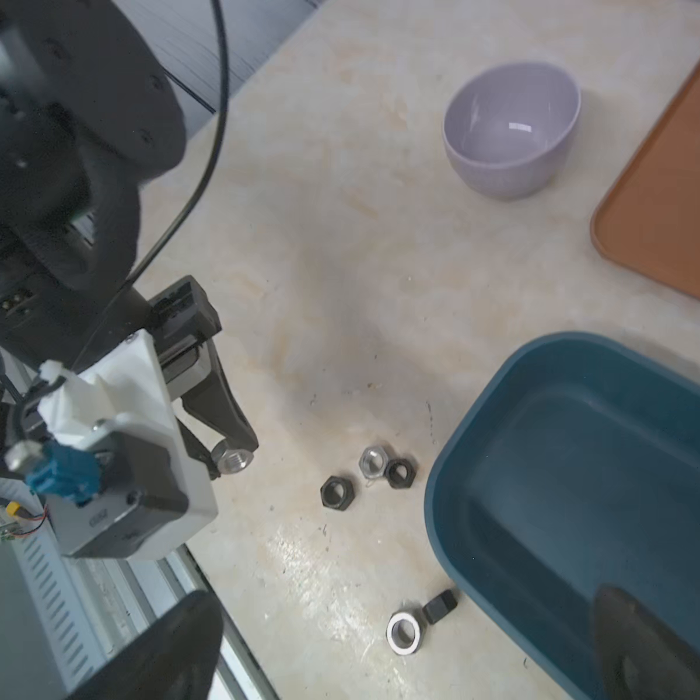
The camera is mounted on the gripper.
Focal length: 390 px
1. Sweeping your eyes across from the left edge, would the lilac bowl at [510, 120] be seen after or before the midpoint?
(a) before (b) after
(b)
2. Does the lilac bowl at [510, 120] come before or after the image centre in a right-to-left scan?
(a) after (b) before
(b)
